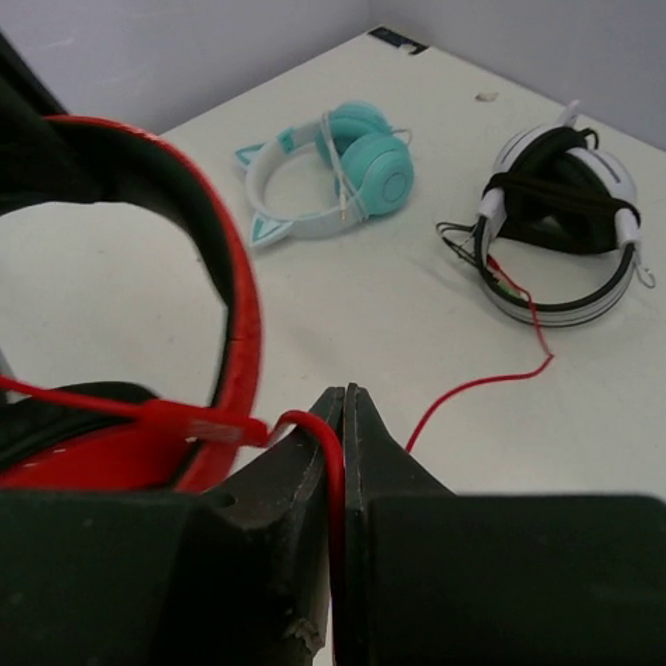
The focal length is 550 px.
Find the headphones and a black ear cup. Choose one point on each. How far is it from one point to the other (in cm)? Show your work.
Headphones: at (355, 139), depth ≈ 59.8 cm
Black ear cup: at (18, 431), depth ≈ 14.5 cm
Difference across the image ≈ 25.3 cm
Depth difference = 59.8 - 14.5 = 45.3 cm
Total distance = √(difference across the image² + depth difference²) = √(25.3² + 45.3²) = 51.9 cm
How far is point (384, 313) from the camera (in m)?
0.524
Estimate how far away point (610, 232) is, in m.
0.500
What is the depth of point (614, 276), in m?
0.456
